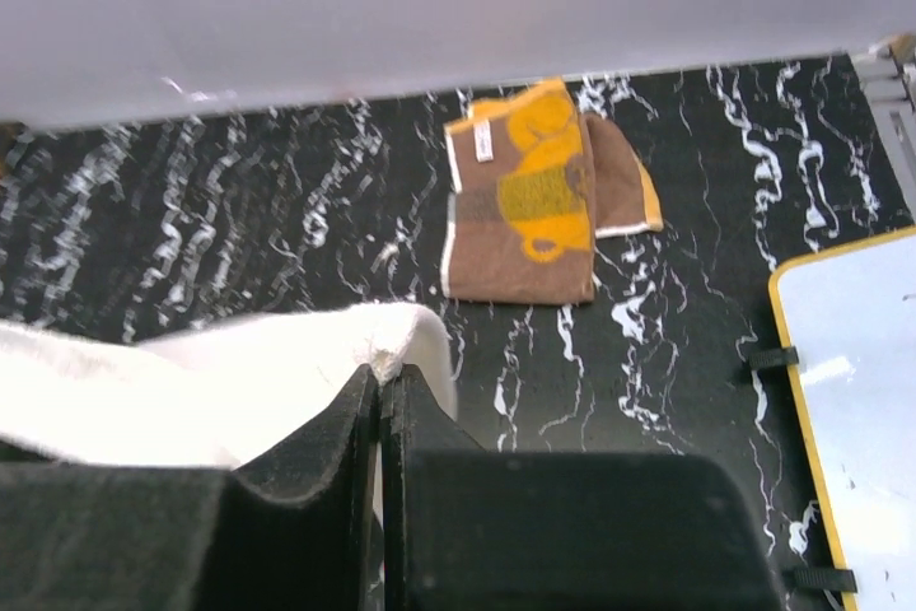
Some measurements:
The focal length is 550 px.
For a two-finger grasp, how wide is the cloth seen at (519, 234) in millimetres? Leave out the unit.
125
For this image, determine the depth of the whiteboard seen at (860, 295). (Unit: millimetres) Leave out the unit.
384
